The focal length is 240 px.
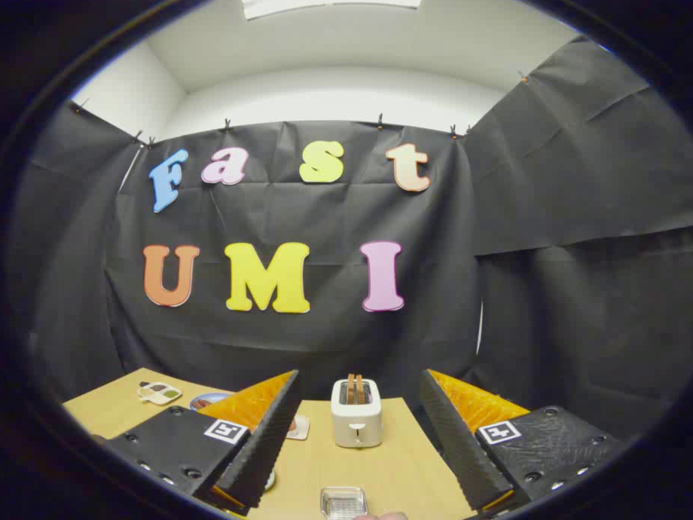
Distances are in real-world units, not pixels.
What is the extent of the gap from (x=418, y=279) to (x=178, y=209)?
1.137 meters

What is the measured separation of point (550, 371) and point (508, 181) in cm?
73.3

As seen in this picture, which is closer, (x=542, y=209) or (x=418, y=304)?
(x=542, y=209)

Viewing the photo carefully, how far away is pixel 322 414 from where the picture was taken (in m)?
0.639

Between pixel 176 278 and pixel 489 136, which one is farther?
pixel 176 278

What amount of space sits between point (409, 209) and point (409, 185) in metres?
0.133

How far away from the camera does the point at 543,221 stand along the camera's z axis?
0.521 m

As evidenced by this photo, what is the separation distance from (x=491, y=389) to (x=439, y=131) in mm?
1375

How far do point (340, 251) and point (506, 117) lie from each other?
2.991 ft

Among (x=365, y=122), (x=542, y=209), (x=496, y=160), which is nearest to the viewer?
(x=542, y=209)

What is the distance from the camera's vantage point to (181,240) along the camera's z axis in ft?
2.927

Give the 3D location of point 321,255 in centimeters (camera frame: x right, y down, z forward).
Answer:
(-9.8, -2.2, 93.8)

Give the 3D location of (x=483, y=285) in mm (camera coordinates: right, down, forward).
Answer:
(548, 115, 857)

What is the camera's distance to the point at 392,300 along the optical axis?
36.00 inches

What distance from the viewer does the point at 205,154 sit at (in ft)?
3.156

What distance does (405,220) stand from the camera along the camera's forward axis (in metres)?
0.953

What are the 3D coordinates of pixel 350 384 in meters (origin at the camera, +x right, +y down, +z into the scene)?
(0.004, 0.361, 0.539)

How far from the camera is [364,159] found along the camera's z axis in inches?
39.93

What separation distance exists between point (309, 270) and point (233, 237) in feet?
1.159

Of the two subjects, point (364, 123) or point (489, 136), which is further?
point (364, 123)

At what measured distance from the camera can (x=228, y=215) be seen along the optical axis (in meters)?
0.927

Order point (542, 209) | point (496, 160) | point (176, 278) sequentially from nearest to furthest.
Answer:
point (542, 209) → point (496, 160) → point (176, 278)

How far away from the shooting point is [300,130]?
3.344 feet
